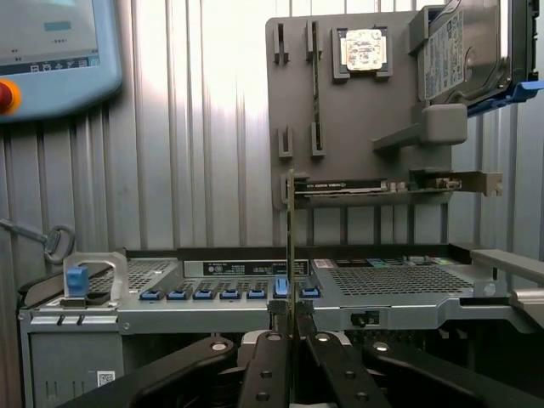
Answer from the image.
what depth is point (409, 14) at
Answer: About 15 inches from the camera.
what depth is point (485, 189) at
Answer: About 11 inches from the camera.
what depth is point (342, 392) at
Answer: About 3 inches from the camera.
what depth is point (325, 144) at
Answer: About 15 inches from the camera.
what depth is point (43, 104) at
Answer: About 14 inches from the camera.
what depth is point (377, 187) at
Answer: About 12 inches from the camera.
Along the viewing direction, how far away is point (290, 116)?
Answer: Depth: 15 inches.
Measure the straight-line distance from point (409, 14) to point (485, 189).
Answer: Estimated: 9 inches.
